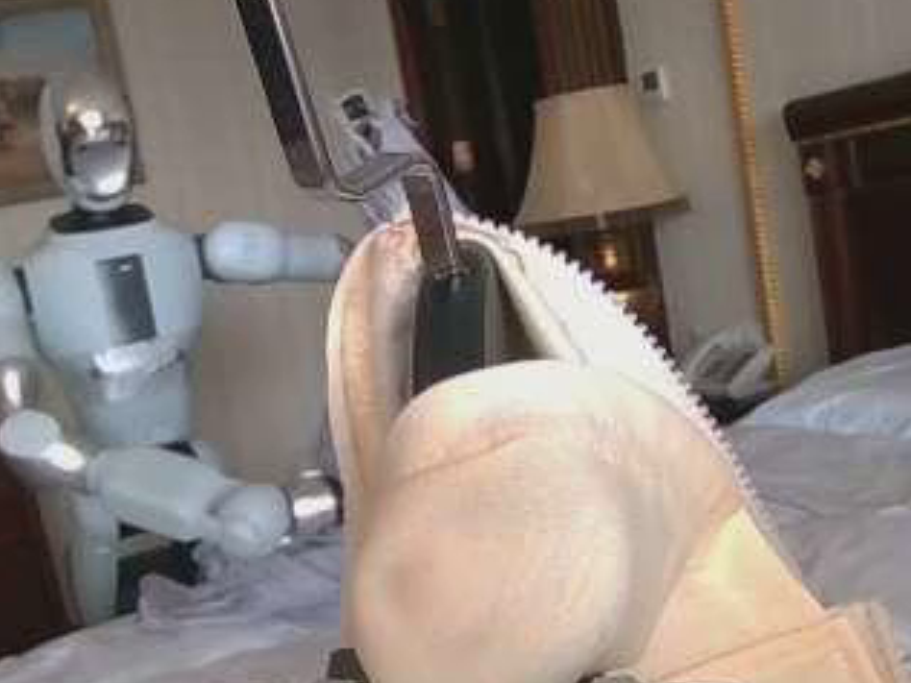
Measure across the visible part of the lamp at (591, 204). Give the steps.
Physical size ~ 31.5 cm
Endpoints: (526, 195), (657, 215)
Apparent size = sqrt((657 - 526)**2 + (215 - 195)**2) = 133 px
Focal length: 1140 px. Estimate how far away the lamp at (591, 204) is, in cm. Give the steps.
Distance = focal length * physical size / apparent size = 1140 * 31.5 / 133 = 270.0 cm
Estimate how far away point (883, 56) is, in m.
2.248
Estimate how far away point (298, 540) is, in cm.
151.0
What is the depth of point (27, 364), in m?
1.709
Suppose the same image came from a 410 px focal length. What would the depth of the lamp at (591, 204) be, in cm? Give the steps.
Distance = focal length * physical size / apparent size = 410 * 31.5 / 133 = 97.1 cm
